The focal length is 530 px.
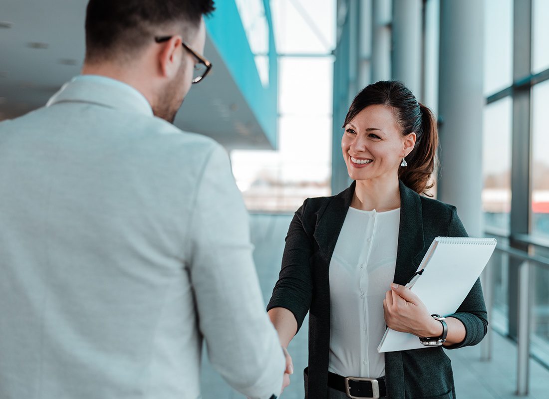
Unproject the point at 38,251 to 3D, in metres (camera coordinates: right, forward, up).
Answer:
(-0.40, 0.89, -0.09)

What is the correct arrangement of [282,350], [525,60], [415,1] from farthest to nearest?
1. [415,1]
2. [525,60]
3. [282,350]

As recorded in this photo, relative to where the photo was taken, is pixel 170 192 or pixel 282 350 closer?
pixel 170 192

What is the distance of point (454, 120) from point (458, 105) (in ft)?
0.41

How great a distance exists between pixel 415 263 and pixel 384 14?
24.9ft

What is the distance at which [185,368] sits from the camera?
3.17 ft

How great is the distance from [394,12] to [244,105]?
4.71 metres

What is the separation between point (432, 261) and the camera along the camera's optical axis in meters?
1.44

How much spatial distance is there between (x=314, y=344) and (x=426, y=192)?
0.75m

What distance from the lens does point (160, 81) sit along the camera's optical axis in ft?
3.28

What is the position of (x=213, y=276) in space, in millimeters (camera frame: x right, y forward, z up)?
(-103, 896, -130)

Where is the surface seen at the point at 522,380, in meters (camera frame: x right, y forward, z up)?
(1.74, 3.73, -1.28)

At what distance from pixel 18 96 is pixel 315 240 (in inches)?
364

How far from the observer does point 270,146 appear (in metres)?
21.5

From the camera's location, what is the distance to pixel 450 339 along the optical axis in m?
1.52

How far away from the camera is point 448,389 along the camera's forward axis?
5.24 ft

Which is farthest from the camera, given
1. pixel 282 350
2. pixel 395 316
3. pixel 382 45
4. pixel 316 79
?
pixel 316 79

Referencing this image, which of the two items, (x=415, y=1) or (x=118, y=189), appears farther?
(x=415, y=1)

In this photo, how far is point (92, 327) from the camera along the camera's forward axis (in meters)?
0.89

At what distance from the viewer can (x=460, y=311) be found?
5.38 feet

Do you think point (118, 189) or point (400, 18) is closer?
point (118, 189)

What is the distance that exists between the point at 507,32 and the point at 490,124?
1059 mm

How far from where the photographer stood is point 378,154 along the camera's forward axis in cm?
174
